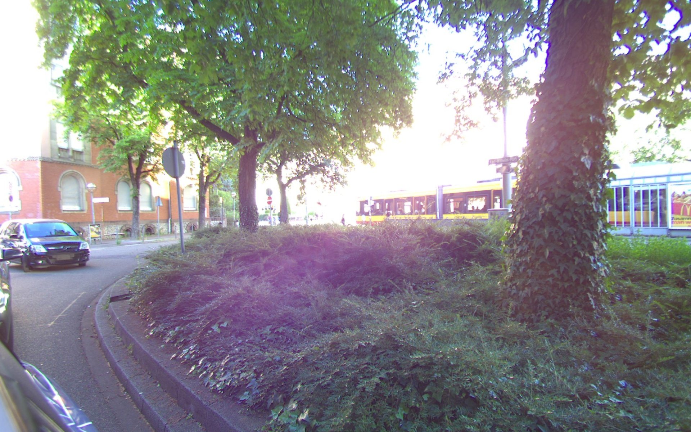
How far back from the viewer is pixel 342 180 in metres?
22.4

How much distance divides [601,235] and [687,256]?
3298 millimetres

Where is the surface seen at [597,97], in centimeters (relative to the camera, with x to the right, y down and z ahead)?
(214, -95, 299)

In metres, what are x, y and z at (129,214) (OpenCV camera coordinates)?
(-16.99, -0.03, 28.89)

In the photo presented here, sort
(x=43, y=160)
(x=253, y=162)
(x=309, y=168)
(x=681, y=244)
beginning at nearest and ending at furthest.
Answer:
(x=681, y=244) → (x=253, y=162) → (x=309, y=168) → (x=43, y=160)

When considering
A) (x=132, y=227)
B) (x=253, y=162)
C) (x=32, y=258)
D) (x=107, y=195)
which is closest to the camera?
(x=32, y=258)

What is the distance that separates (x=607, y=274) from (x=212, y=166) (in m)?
31.6

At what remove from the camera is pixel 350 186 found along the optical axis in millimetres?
24329

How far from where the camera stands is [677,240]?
4.99 m

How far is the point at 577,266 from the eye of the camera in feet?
10.1

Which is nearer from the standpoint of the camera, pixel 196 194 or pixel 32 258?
pixel 32 258

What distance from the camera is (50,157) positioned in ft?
74.4

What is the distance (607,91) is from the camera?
3.05 metres

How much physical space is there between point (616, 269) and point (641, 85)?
165cm

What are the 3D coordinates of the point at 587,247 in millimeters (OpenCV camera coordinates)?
(2078, 267, 3020)

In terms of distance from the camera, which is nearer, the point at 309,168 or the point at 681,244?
the point at 681,244

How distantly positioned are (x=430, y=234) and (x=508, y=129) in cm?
696

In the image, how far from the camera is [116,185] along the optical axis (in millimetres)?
27930

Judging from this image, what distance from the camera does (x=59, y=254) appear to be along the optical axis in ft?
36.1

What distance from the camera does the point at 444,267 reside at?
5.20 metres

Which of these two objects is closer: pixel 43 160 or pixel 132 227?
pixel 43 160

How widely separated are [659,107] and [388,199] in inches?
1220

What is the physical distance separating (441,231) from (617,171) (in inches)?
143
